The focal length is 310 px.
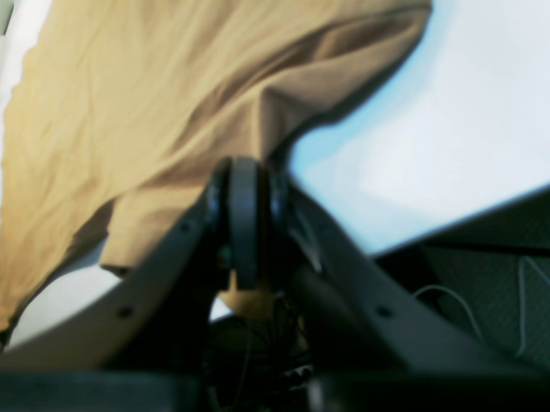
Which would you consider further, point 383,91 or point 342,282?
point 383,91

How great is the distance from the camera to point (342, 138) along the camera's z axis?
124mm

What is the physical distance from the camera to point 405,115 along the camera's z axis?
112mm

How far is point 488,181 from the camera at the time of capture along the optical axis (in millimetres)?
94

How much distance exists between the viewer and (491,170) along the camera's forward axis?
9.4cm

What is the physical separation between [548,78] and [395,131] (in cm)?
4.1

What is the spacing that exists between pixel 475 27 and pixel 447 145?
38 mm

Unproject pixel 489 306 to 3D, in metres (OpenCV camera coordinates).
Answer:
(0.446, 0.210, 0.677)

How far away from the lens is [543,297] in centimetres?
63.1

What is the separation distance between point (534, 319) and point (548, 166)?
0.737 metres

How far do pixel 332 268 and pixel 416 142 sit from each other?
6.3cm

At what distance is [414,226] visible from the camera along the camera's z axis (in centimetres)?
10.6

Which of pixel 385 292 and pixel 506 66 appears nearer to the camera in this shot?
pixel 385 292

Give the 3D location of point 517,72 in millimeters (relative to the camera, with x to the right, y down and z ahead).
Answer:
(69, -38, 93)

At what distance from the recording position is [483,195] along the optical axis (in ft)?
0.311

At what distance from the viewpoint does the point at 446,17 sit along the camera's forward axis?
4.21 inches

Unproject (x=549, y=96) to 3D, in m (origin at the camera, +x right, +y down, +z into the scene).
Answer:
(0.074, -0.029, 0.088)

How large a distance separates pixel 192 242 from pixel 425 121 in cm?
8.5

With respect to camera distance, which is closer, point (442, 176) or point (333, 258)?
point (333, 258)

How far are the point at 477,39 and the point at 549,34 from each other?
0.057ft

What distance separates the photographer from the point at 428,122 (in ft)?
0.350
